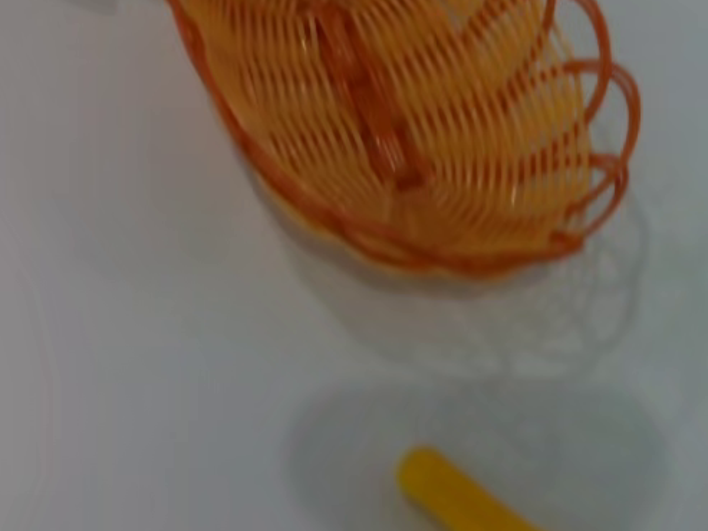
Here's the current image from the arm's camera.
<question>Depth estimate for the surface at x=336, y=42, please. (in cm)</question>
<answer>30cm, roughly.</answer>
<question>how far away is the surface at x=170, y=243 from the camera in this shot
(in cm)</question>
<answer>Around 26cm.</answer>
<question>Taking depth into account, what's the distance between the surface at x=213, y=106 and the surface at x=514, y=214 (cm)?</question>
<answer>Estimated: 10cm.</answer>
